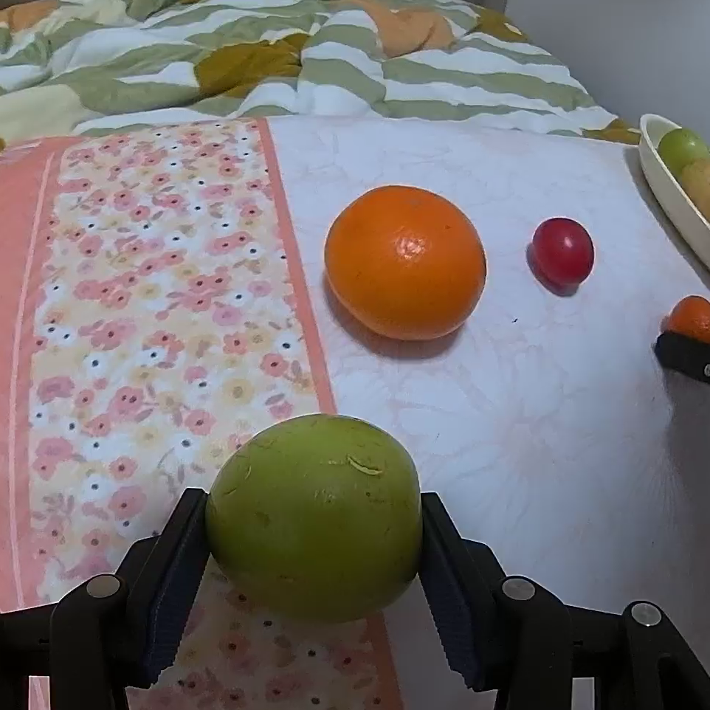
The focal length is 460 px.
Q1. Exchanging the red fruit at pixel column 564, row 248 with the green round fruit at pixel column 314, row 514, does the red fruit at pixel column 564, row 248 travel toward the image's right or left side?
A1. left

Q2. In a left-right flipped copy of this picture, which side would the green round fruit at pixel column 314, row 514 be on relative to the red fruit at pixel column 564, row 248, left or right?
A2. right

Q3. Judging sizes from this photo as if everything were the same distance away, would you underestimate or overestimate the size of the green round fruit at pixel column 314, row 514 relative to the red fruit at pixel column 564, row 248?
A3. overestimate

